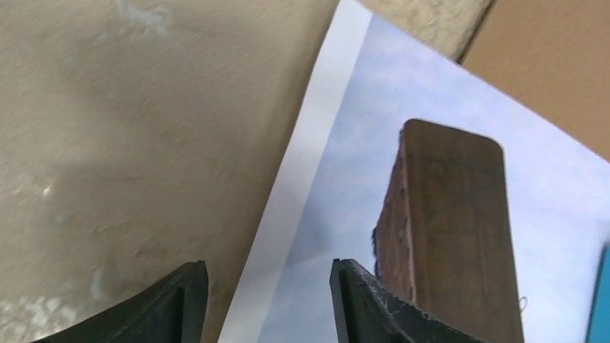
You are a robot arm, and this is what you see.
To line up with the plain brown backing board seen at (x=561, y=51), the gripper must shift right.
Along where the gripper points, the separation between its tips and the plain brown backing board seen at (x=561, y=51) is 10.9 centimetres.
